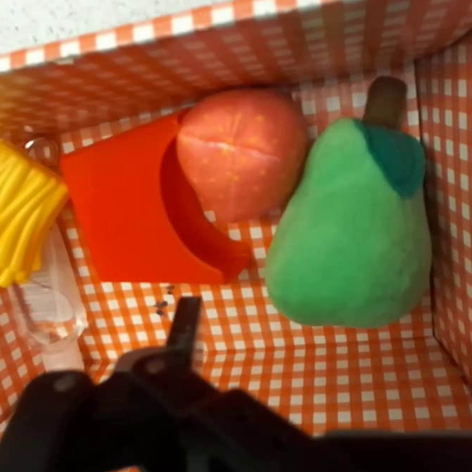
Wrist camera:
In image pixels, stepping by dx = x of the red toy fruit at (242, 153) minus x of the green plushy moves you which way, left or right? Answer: left
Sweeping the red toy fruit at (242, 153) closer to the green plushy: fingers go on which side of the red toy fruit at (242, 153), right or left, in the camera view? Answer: left
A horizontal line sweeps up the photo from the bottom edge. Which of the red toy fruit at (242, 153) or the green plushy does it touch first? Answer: the green plushy
